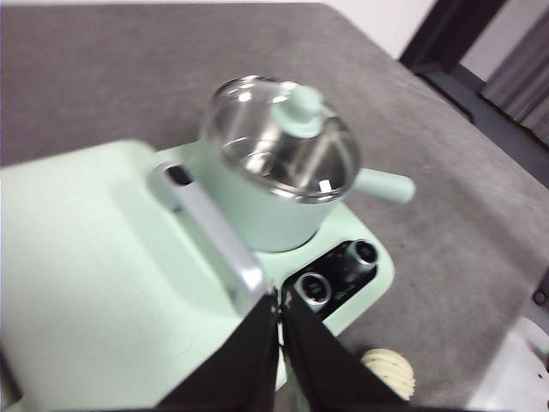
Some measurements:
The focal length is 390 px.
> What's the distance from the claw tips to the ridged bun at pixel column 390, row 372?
31.1 cm.
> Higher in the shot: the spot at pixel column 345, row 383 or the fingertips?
The fingertips.
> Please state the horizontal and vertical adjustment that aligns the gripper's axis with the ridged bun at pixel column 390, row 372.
Right by 10.6 cm / down by 21.5 cm.
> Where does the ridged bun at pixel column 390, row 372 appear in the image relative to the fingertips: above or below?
Below.
